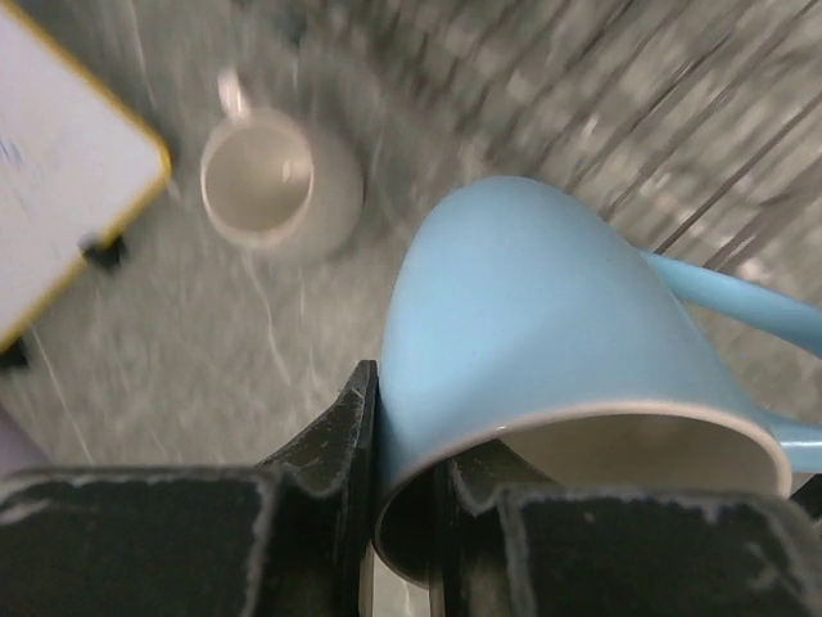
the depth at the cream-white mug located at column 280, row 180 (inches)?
I'd estimate 15.3 inches.

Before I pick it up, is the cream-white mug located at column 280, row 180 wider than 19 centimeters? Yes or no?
No.

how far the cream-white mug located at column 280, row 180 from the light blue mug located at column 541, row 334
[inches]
I get 13.4 inches.

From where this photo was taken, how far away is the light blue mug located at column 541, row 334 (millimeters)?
Maybe 90 millimeters.

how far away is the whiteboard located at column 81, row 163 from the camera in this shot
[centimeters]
It's roughly 37.8 centimeters from the lens.

